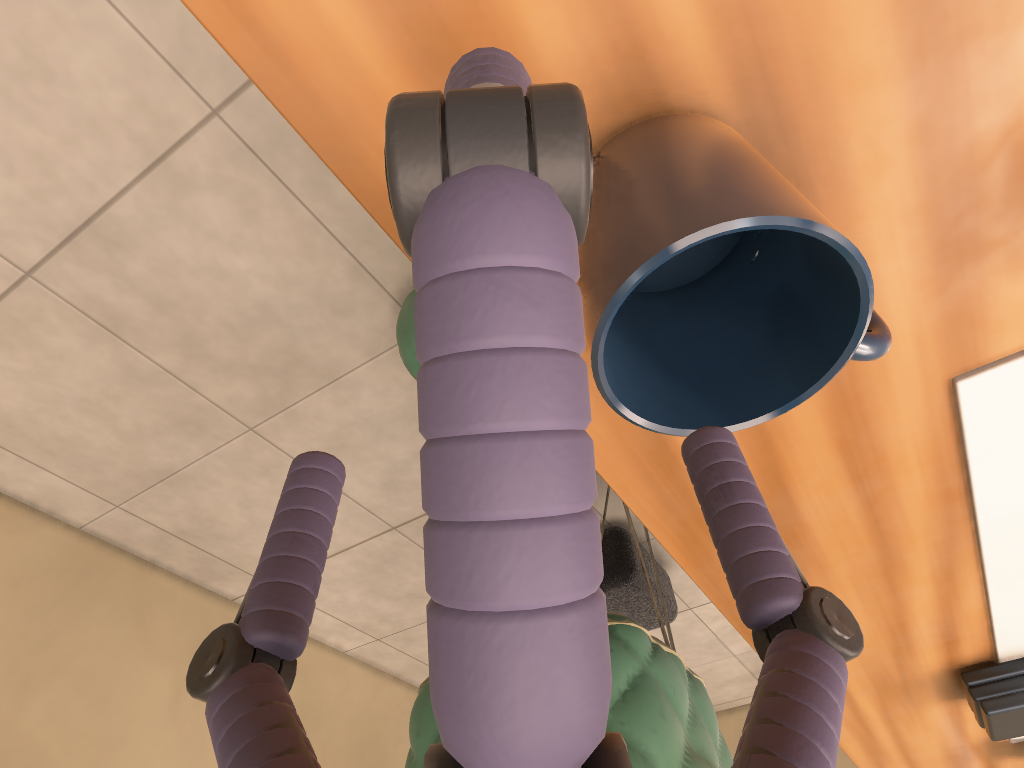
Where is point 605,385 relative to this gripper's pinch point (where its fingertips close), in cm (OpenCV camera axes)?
(3.3, 0.4, 6.7)

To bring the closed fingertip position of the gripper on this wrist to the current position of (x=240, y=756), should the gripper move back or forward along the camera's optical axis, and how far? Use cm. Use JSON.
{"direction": "back", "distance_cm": 3.9}

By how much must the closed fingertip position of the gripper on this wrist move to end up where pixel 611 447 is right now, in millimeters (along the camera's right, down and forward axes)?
(64, 44, 236)

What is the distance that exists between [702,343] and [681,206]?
9.0cm

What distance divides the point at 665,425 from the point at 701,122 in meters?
0.115

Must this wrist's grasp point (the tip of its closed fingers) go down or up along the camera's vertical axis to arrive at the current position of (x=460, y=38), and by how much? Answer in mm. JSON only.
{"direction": "up", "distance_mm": 121}

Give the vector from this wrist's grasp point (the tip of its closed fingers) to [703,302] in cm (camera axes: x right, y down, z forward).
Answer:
(8.9, -3.3, 13.5)

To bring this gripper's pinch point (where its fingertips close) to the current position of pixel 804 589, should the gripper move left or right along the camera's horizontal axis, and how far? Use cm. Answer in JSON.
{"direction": "right", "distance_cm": 5.9}

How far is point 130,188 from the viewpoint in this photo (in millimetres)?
1147

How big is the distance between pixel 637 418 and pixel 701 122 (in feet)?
0.377

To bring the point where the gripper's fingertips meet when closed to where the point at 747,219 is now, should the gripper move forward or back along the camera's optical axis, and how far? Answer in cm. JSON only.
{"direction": "forward", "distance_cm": 2.8}

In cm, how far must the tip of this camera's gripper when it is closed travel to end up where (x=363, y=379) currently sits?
143.2

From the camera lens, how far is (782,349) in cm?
22.4

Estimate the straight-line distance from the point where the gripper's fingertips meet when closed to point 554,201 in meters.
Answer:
0.088

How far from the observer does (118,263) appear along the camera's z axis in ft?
4.117

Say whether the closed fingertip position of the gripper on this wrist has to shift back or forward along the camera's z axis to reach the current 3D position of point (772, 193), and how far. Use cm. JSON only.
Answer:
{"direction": "forward", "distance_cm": 4.1}

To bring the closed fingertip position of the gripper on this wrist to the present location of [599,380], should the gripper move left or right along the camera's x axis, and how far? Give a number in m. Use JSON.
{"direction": "right", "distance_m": 0.031}

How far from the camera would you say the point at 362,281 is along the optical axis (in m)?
1.316

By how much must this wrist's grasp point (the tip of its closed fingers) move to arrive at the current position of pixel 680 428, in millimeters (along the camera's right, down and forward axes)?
(64, 21, 86)

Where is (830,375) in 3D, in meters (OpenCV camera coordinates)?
(0.110, -0.003, 0.202)
